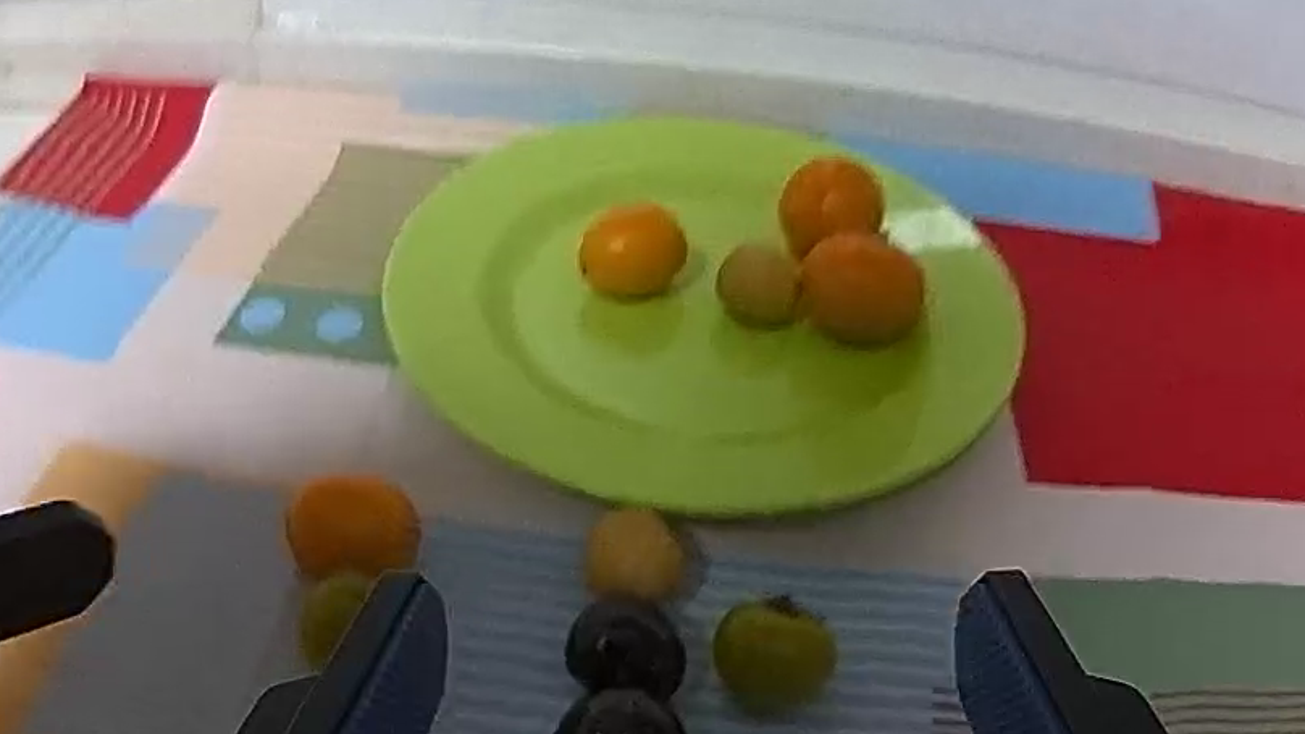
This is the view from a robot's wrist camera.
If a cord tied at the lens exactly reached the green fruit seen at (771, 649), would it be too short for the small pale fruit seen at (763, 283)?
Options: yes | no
yes
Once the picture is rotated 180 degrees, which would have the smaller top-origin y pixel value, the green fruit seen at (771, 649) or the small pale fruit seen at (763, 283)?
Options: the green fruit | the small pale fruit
the green fruit
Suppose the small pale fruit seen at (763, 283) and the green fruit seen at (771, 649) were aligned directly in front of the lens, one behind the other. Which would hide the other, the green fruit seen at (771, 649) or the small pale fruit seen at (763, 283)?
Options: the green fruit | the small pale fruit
the green fruit
